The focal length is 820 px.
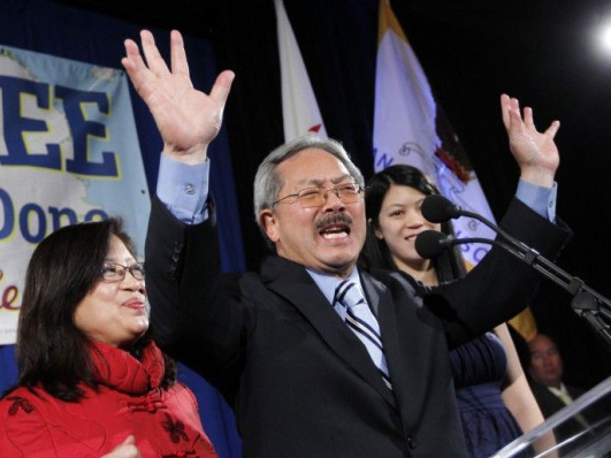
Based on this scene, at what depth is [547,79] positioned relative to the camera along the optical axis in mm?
5424

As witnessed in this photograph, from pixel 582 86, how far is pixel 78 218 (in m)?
3.77

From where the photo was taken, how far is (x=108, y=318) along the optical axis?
73.7 inches

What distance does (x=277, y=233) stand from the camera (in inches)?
66.8

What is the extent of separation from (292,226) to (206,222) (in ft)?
1.20

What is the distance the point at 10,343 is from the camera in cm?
271

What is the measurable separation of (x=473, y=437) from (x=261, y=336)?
855mm

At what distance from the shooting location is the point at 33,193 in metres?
2.92

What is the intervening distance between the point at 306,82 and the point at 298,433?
2.48 metres

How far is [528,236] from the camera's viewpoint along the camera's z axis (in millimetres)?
1620

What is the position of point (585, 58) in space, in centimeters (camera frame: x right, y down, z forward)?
(186, -114, 549)

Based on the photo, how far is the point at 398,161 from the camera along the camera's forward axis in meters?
3.77

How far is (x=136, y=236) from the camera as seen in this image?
314 centimetres

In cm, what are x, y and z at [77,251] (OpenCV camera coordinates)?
(-53, 5, 192)

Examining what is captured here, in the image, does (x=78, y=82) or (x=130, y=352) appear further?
(x=78, y=82)

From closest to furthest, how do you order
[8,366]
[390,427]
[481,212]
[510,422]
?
[390,427]
[510,422]
[8,366]
[481,212]

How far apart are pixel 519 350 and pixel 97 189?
190 centimetres

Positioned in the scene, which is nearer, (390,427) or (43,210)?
(390,427)

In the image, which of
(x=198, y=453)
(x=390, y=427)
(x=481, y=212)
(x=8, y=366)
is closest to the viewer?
(x=390, y=427)

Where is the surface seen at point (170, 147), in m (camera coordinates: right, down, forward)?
(-0.21, -0.13, 1.31)

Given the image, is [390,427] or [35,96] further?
[35,96]

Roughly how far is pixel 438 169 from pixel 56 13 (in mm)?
1831

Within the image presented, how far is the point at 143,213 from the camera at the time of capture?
3186 millimetres
